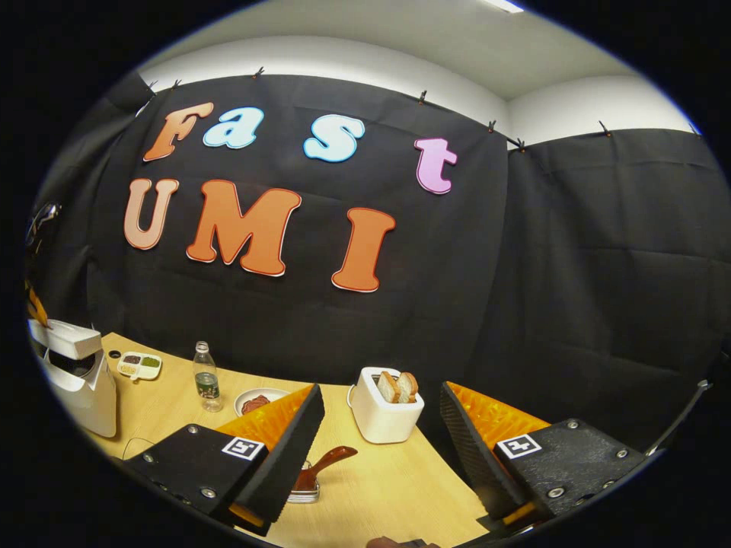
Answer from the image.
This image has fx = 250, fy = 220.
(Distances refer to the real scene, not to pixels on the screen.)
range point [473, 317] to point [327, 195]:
822mm
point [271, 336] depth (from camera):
799mm
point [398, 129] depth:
828mm
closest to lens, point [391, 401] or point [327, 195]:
point [391, 401]
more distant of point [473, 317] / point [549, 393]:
point [473, 317]
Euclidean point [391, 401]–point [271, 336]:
513mm
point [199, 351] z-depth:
441mm
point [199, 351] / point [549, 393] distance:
1042mm
